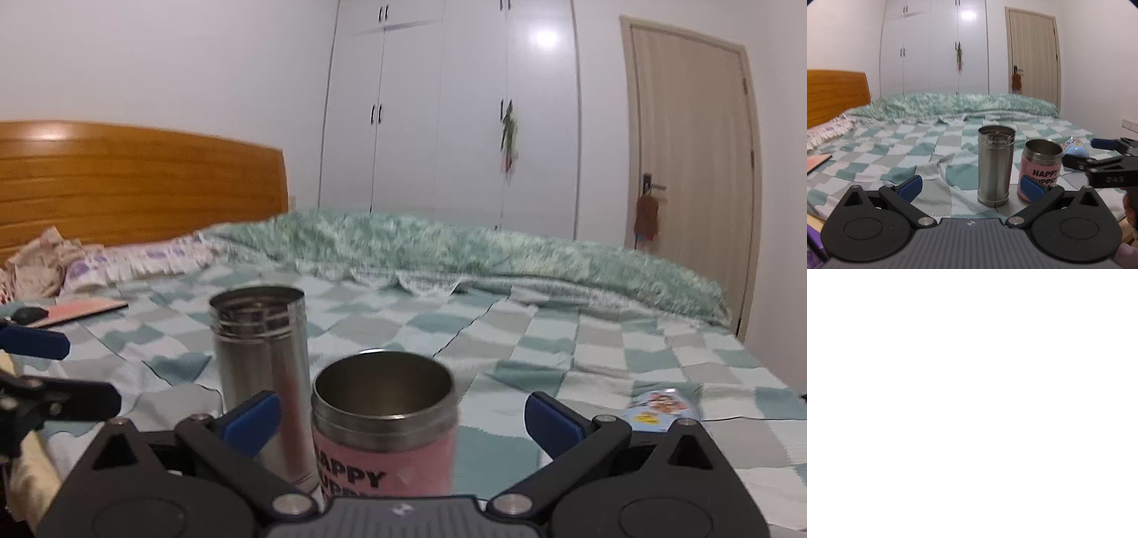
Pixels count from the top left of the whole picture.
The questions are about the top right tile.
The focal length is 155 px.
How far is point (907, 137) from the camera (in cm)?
72.4
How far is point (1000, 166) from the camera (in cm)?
24.8
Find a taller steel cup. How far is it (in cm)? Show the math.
Location: (995, 167)
Edge pixels: (977, 166), (1012, 166)
Size in pixels = 1012 - 977 = 35 px
True size: about 5.8 cm
Depth = focal length * true size / size in pixels = 155 * 5.8 / 35 = 25.7 cm
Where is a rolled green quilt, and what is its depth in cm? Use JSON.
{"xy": [951, 105], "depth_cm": 111.6}
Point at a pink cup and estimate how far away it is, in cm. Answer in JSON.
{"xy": [1040, 165], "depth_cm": 24.1}
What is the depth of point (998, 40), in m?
1.961
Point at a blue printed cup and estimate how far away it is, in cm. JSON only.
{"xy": [1076, 148], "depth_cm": 35.3}
